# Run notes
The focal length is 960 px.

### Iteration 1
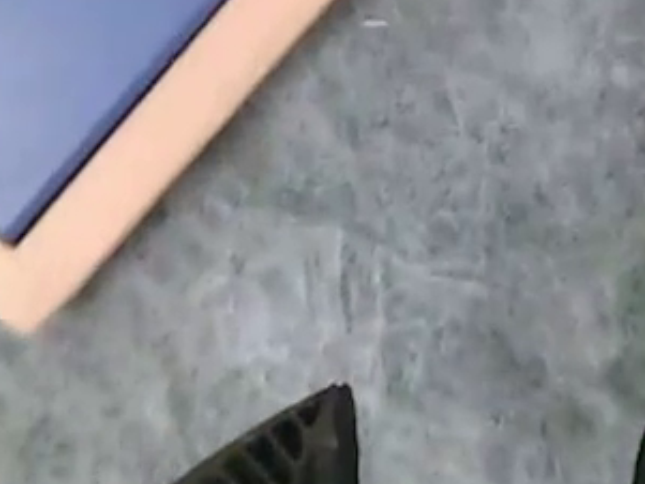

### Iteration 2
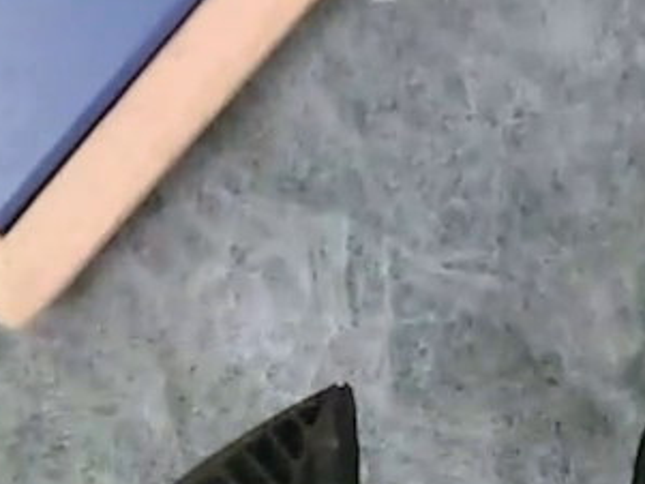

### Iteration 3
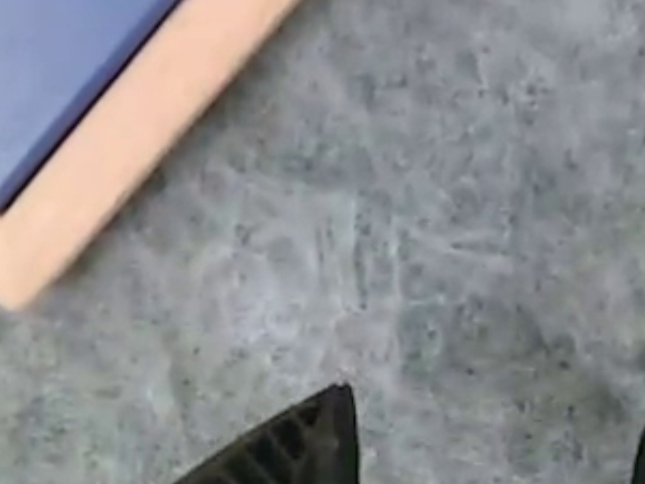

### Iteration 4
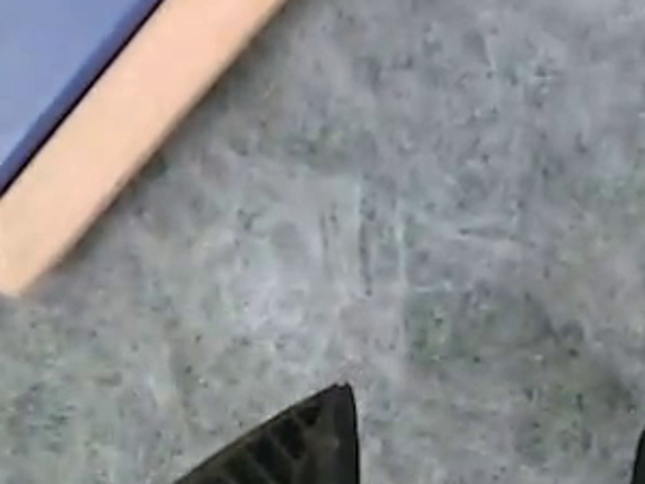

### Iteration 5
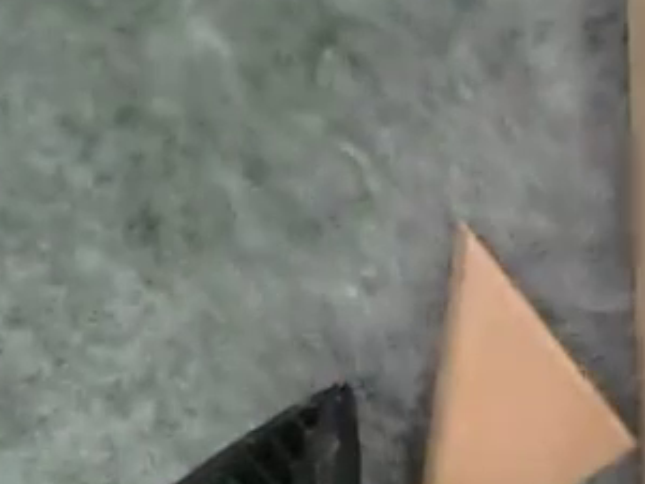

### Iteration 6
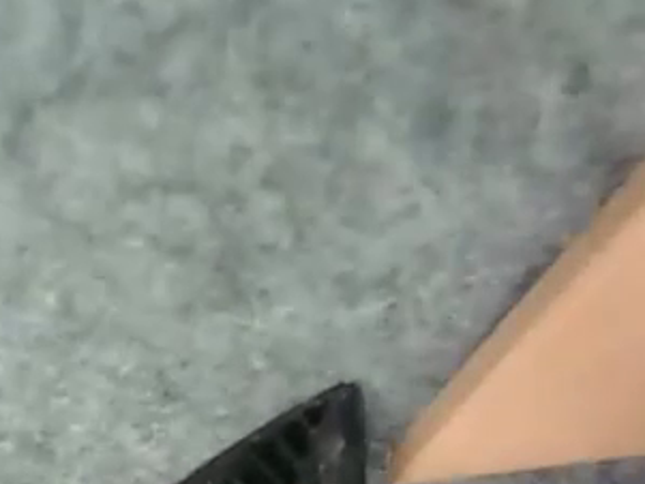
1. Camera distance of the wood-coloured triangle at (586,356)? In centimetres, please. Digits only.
10.3
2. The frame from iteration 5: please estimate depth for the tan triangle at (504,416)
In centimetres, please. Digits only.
11.8
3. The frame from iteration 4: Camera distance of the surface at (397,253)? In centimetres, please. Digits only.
13.6
